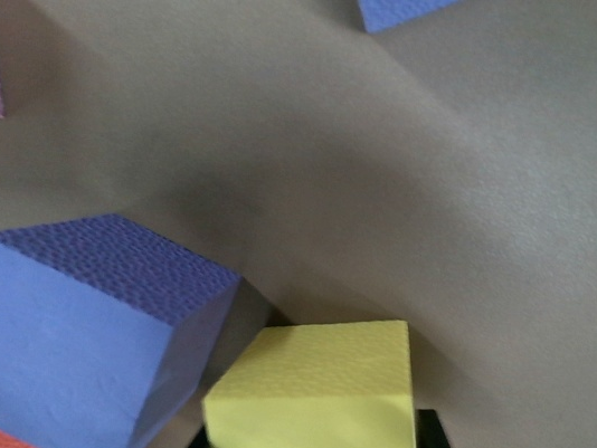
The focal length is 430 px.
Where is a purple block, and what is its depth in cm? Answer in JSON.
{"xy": [98, 336], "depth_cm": 12.3}
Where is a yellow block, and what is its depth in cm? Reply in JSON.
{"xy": [318, 429], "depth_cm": 12.2}
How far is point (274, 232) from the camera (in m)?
0.171
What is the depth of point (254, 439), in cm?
12.4
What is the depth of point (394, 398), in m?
0.118
